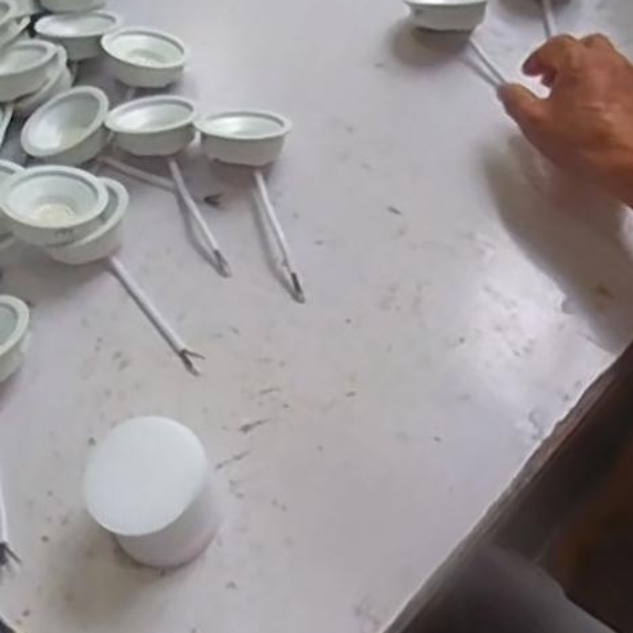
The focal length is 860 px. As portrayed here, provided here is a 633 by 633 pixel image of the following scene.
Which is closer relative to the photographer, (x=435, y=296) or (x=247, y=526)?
(x=247, y=526)

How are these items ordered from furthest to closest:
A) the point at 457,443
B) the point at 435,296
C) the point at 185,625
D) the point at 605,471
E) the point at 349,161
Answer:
1. the point at 605,471
2. the point at 349,161
3. the point at 435,296
4. the point at 457,443
5. the point at 185,625

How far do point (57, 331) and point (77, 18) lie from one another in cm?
30.1

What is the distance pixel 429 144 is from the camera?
643mm

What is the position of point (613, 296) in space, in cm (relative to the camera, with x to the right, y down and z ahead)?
(18.9, -1.5, 56.6)

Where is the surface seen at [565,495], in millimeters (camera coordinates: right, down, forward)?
(369, 261, 1345)

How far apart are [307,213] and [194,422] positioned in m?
0.176

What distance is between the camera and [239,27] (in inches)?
28.01

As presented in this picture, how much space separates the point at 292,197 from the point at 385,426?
189 millimetres

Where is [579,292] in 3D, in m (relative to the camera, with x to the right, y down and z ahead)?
(0.170, -0.018, 0.574)

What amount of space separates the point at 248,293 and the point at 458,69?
10.54 inches

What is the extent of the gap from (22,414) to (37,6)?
379 mm

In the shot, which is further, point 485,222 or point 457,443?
point 485,222

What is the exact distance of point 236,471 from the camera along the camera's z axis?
0.510 m

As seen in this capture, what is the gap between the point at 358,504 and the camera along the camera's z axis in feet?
1.630

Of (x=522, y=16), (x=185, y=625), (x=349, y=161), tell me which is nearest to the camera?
(x=185, y=625)

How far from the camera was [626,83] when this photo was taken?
0.557 metres

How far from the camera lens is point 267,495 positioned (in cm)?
50.3

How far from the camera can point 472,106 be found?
66.2 centimetres

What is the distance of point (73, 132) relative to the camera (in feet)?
2.102

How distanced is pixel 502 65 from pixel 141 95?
0.290 m

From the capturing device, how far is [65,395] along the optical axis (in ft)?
1.767

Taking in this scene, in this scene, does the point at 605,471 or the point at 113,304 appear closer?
the point at 113,304
